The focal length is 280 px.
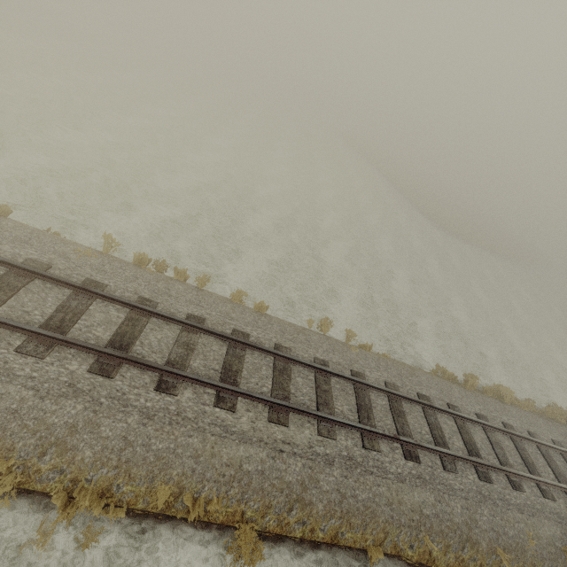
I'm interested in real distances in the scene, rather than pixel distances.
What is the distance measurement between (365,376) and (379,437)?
1.98 metres

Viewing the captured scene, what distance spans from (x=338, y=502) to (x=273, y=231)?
1299 centimetres

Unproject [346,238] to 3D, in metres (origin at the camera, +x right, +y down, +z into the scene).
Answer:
(4.60, -3.25, 20.61)

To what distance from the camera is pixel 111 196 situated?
41.4 ft

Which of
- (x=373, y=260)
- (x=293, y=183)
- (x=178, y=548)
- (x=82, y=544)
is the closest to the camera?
(x=82, y=544)

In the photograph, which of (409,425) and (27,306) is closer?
(27,306)

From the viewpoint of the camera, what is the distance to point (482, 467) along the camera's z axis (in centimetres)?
904

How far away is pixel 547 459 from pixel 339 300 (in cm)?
988

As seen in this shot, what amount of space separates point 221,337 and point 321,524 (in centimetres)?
502

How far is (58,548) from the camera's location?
4.89m

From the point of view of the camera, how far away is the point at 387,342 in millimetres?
13414

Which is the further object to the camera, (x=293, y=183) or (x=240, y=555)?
(x=293, y=183)

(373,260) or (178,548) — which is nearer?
(178,548)

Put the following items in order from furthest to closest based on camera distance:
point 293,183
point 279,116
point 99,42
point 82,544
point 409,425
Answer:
1. point 279,116
2. point 99,42
3. point 293,183
4. point 409,425
5. point 82,544

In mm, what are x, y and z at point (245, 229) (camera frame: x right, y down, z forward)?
(-2049, -2965, 15430)

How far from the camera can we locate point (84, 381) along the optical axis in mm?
5996

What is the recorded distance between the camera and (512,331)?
2158 centimetres

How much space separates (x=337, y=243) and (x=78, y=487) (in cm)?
1732

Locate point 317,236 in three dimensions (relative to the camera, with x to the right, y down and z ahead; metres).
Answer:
(2.25, -3.06, 18.67)

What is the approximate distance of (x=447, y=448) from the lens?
8.97m

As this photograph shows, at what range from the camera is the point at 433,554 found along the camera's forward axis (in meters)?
7.07
